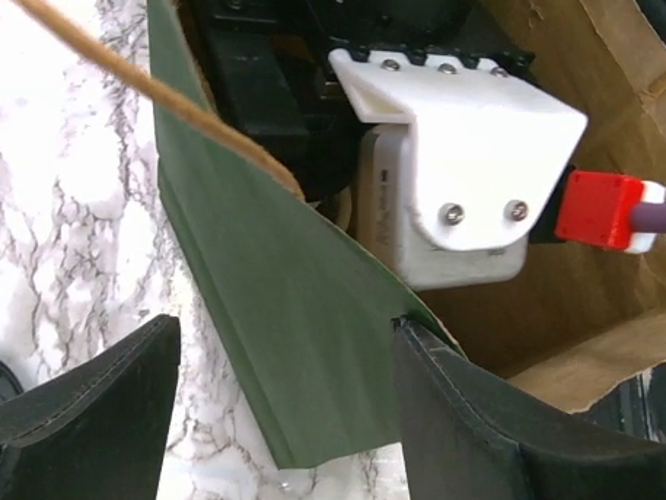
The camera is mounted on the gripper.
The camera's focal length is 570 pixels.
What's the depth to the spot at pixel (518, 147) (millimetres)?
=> It's roughly 143 mm from the lens.
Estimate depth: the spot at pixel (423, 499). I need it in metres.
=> 0.111 m from the camera.
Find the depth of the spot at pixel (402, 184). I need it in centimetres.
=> The spot at pixel (402, 184) sits about 14.1 cm away.
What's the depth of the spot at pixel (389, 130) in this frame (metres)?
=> It's 0.147 m away.
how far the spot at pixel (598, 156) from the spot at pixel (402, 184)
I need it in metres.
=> Close to 0.113 m.
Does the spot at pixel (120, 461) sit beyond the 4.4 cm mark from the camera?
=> yes
